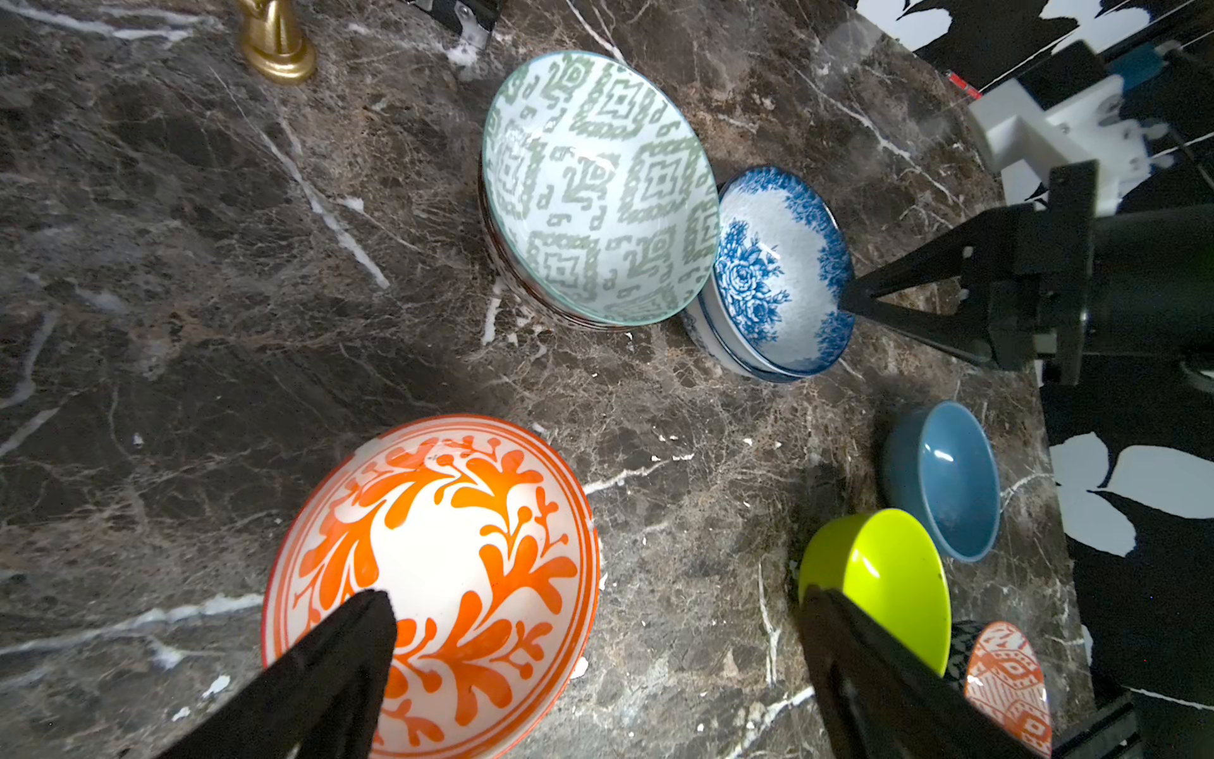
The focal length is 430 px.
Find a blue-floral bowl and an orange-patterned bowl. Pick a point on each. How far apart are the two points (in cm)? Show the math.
Blue-floral bowl: pixel (781, 272), depth ~ 29.0 cm
Orange-patterned bowl: pixel (449, 517), depth ~ 19.4 cm
Difference in the image plane ~ 23.0 cm
Depth difference = 29.0 - 19.4 = 9.6 cm
Distance = sqrt(difference in the image plane**2 + depth difference**2) = sqrt(23.0**2 + 9.6**2) = 24.9 cm
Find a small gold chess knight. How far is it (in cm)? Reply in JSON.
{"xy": [275, 45], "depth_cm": 18.7}
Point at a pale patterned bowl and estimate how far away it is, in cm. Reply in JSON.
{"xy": [600, 188], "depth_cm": 23.5}
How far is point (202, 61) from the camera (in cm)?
19.2
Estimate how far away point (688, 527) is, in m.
0.267
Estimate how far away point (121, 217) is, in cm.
17.1
